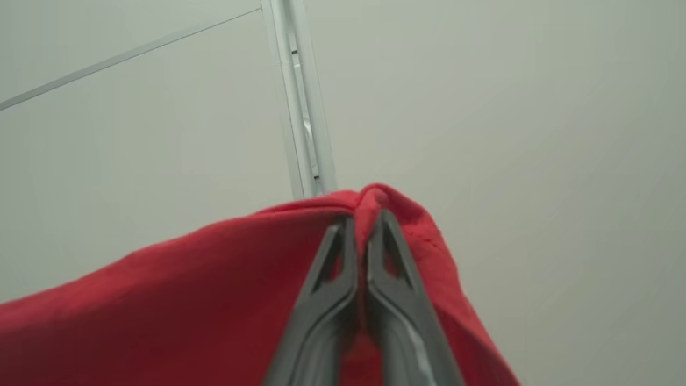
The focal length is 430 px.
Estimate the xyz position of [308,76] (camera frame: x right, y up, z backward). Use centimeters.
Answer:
(-6.1, 20.7, -76.9)

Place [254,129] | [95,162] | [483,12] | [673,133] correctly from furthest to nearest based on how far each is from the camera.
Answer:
1. [95,162]
2. [254,129]
3. [483,12]
4. [673,133]

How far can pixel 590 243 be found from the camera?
580mm

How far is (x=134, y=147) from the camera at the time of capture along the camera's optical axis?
912 mm

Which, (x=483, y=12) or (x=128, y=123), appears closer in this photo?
(x=483, y=12)

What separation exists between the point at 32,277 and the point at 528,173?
1045mm

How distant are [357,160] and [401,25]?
0.778 feet

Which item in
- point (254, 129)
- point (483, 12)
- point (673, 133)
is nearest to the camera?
point (673, 133)

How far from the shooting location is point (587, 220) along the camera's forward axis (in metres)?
0.58

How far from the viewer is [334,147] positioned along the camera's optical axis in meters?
0.74

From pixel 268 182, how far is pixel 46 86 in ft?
1.89

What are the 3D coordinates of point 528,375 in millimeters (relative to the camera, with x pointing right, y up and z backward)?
(256, -251, -591)

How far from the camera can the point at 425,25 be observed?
2.287 feet

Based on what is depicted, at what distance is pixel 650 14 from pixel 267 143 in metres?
0.62

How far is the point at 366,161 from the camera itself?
2.354 feet

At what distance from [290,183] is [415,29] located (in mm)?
333

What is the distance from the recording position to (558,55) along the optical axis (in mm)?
616

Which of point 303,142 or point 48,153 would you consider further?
point 48,153

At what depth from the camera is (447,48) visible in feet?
2.23

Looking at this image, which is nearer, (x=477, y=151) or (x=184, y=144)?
(x=477, y=151)

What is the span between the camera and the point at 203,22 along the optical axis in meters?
0.88

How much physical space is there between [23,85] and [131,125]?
0.823 feet

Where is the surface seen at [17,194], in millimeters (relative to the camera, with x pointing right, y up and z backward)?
(-723, -2, -977)
